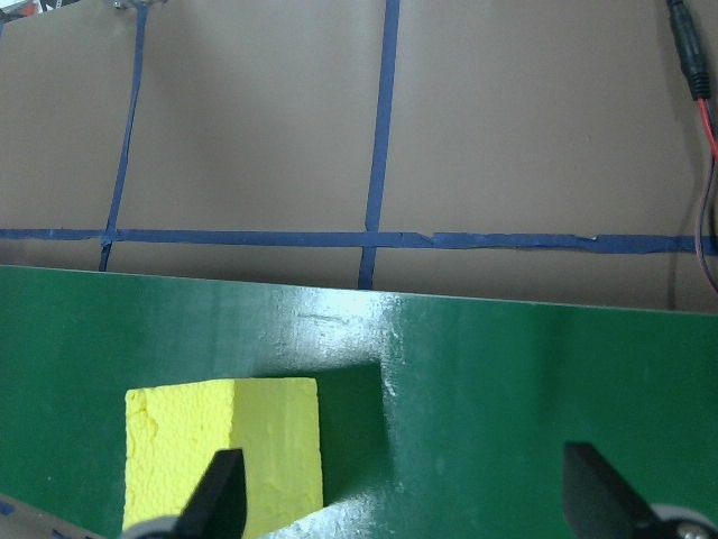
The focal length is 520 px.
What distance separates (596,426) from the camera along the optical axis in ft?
0.649

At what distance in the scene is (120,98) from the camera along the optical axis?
461 millimetres

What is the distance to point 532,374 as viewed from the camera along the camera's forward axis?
210 mm

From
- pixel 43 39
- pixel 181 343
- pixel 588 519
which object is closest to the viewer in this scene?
pixel 588 519

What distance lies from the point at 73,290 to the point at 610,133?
344 millimetres

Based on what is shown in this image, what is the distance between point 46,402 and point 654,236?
0.375 metres

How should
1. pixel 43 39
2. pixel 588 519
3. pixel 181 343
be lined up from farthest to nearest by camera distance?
1. pixel 43 39
2. pixel 181 343
3. pixel 588 519

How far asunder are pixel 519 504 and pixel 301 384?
0.107m

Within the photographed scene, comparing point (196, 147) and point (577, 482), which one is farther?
point (196, 147)

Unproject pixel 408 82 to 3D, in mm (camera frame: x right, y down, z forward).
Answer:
(29, -121, 336)

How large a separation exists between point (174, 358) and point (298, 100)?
198 millimetres

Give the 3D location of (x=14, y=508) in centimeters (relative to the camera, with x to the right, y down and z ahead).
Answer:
(-30.0, 20.5, 44.1)

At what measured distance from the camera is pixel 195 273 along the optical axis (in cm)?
39.0

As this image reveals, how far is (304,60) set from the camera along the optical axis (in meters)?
0.377

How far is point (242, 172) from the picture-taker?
38.5 cm

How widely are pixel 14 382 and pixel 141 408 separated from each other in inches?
7.22

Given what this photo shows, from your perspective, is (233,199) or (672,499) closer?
(672,499)

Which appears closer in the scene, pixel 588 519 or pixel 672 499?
pixel 588 519

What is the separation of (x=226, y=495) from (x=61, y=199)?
44.2cm

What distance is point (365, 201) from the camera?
0.336 metres

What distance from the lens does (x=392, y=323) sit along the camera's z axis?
0.241 m

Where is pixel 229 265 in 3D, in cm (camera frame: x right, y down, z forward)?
(-9.8, -0.2, 37.7)

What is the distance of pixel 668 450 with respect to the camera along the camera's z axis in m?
0.187
